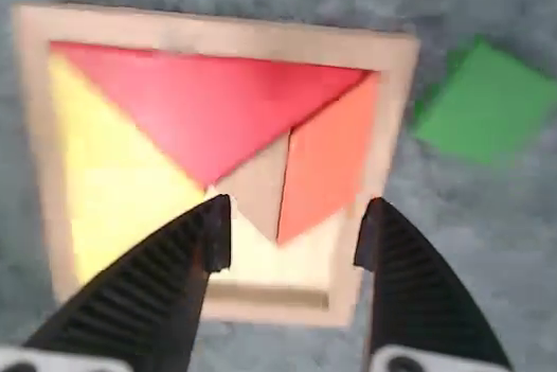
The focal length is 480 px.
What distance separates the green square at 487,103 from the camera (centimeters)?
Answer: 14.8 cm
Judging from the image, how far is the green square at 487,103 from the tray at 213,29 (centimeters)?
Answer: 8.7 cm
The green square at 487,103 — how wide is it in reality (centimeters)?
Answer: 3.5 cm
